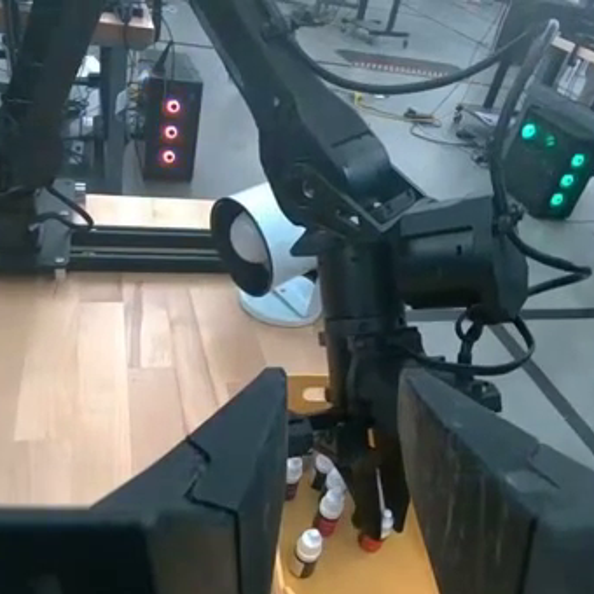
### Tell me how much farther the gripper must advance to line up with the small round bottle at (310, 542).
Approximately 8.5 inches.

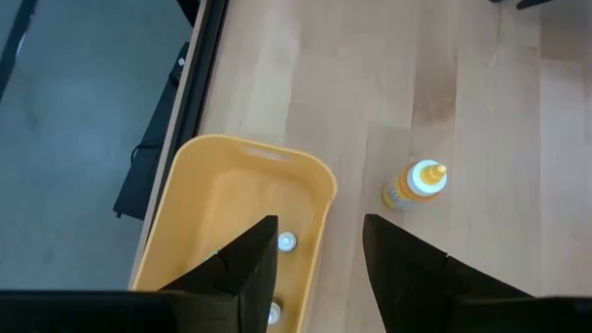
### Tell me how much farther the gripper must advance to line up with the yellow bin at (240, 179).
Approximately 8.8 inches.

